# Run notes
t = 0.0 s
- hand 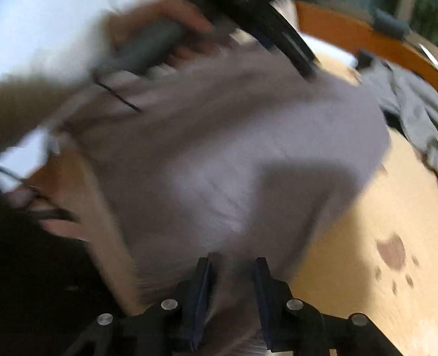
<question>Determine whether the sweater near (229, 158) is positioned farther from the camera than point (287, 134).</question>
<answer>no</answer>
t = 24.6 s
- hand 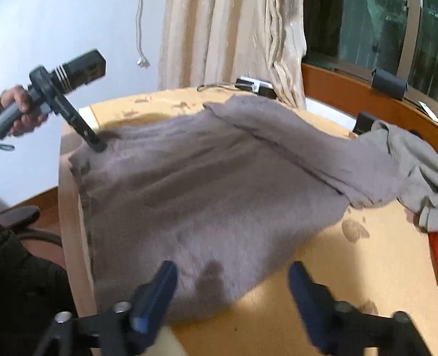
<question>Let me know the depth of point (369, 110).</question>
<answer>484 mm</answer>
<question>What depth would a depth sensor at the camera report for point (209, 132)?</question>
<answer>378 mm</answer>
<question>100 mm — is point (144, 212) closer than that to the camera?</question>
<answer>no</answer>
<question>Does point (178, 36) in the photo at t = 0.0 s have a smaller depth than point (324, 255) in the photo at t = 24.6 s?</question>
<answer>yes</answer>
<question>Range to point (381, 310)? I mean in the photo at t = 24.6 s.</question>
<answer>126 mm</answer>
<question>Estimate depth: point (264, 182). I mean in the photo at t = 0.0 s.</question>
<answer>177 mm</answer>
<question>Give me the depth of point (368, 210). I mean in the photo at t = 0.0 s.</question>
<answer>176 mm</answer>
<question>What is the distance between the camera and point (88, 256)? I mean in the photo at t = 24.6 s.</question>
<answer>159 mm</answer>
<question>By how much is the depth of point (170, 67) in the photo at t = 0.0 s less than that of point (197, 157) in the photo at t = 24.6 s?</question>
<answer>116 mm</answer>
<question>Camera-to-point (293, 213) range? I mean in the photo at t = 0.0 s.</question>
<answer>159 mm</answer>
